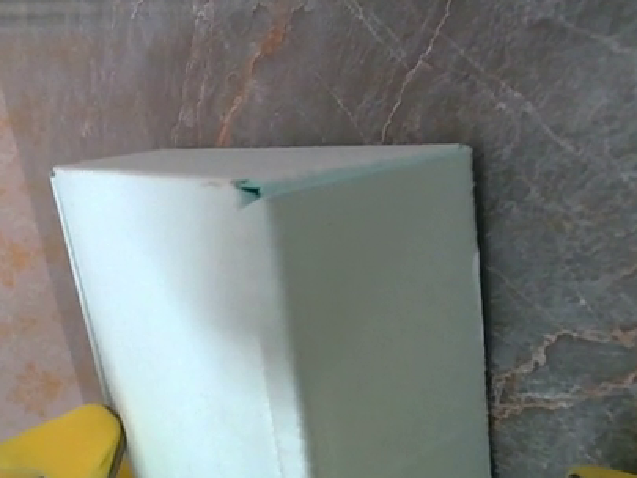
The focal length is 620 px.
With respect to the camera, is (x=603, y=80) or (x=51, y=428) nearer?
(x=603, y=80)

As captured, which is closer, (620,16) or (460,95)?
(620,16)

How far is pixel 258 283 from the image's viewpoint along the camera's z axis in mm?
92

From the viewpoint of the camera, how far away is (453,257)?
10.3 cm

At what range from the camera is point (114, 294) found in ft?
0.58

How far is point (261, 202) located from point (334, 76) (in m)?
0.06

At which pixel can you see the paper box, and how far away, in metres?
[296,397], 0.094 metres

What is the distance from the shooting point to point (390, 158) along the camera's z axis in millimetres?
96

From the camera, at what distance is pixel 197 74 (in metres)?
0.19

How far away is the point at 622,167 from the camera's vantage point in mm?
84

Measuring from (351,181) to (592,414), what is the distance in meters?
0.05

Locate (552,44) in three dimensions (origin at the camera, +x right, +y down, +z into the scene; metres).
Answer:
(0.033, -0.027, 0.089)

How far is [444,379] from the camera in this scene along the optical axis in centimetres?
10.6

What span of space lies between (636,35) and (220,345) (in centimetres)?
8.2

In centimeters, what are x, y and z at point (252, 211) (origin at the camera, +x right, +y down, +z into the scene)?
(-1.0, -0.4, 8.8)

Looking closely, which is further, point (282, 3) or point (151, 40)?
point (151, 40)

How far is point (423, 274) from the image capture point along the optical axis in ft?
0.33

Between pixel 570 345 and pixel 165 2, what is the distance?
0.17 meters
